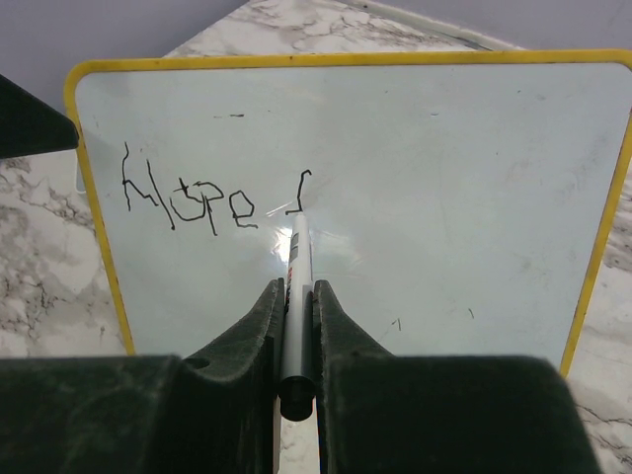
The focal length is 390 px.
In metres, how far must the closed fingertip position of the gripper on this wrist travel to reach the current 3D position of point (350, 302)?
0.098

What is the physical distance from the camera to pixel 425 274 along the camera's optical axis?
231mm

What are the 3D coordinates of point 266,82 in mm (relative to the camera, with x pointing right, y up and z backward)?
(-27, 81, -199)

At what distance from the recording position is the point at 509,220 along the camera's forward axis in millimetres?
215

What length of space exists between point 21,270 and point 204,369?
385 mm

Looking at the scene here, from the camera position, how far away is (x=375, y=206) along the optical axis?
0.719 ft

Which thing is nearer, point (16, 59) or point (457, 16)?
point (16, 59)

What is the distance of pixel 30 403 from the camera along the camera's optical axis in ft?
0.105

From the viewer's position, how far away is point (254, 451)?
70 mm

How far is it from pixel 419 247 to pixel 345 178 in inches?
2.33

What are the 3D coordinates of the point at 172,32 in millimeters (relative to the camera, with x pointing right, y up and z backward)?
(-215, 305, -561)

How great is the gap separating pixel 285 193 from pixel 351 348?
0.148 metres

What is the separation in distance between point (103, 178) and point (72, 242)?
18.7 centimetres

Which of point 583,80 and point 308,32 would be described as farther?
point 308,32

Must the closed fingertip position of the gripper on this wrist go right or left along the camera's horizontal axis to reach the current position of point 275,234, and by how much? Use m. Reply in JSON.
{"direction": "left", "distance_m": 0.020}

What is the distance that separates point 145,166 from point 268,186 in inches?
2.80

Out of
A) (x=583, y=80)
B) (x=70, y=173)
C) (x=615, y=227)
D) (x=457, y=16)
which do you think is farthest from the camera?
(x=457, y=16)

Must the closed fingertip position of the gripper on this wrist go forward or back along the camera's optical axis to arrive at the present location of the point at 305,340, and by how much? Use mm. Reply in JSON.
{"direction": "back", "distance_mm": 39}

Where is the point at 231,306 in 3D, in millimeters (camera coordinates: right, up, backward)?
(-56, -43, -249)

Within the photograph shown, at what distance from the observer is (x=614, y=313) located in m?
0.308

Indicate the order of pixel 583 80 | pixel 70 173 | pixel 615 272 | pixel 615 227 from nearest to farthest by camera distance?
pixel 583 80
pixel 615 272
pixel 615 227
pixel 70 173

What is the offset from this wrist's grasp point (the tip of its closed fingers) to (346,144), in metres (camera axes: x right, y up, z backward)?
(0.020, 0.071, -0.059)

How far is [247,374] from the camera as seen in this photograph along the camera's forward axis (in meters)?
0.063

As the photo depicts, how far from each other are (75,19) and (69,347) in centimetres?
38.8

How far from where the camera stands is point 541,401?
1.26 inches

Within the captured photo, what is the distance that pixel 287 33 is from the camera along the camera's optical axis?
54.0 centimetres

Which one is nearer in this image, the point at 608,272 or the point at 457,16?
the point at 608,272
